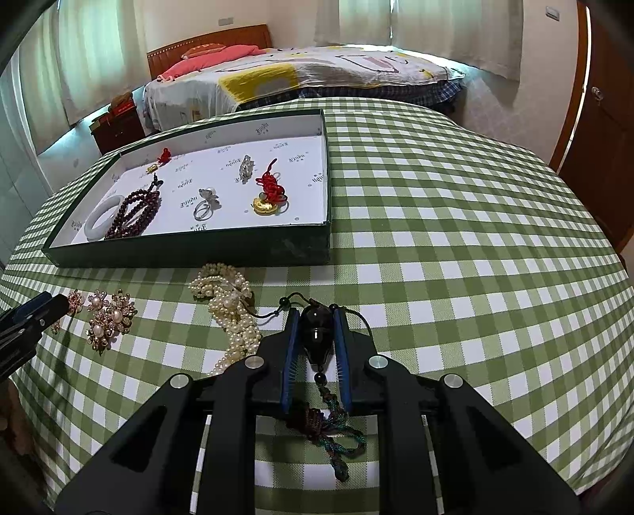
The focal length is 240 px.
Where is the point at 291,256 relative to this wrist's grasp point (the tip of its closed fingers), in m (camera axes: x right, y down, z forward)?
(-0.017, -0.036, 0.019)

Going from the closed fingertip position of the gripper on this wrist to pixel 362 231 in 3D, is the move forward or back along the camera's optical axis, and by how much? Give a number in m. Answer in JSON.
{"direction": "forward", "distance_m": 0.044}

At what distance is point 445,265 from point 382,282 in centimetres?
4.8

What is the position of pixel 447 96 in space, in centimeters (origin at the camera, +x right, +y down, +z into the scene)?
(72.1, -87.5, 99.3)

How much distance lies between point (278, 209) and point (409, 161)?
15.5 cm

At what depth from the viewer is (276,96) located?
1.779ft

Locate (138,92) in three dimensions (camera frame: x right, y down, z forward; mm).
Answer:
(-1648, -1501, 1406)

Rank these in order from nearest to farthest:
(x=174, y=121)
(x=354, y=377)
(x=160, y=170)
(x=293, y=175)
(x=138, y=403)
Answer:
(x=354, y=377) → (x=138, y=403) → (x=293, y=175) → (x=160, y=170) → (x=174, y=121)

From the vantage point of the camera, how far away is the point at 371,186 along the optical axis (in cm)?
20.9

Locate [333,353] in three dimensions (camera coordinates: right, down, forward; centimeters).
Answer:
(0.8, 5.1, 11.9)

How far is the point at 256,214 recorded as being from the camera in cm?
18.9

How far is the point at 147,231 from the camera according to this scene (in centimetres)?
18.8

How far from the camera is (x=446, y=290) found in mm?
138

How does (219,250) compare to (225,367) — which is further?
(219,250)

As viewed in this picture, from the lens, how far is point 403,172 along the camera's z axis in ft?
0.74

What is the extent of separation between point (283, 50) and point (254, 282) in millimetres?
2679

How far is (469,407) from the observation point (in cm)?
5.1

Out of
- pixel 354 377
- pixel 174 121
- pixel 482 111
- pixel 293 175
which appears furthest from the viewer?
pixel 482 111

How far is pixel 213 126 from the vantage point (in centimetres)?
26.9

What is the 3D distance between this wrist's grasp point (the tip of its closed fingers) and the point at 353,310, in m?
0.02

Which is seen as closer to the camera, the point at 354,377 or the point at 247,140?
the point at 354,377

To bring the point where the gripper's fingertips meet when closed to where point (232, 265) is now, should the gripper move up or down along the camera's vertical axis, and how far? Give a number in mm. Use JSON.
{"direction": "up", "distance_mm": 30}

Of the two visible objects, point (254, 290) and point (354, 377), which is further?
point (254, 290)

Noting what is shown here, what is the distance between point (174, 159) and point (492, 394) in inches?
16.05

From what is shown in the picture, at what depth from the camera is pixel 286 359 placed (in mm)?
81

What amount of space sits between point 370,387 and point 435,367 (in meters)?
0.06

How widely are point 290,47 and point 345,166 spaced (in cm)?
255.2
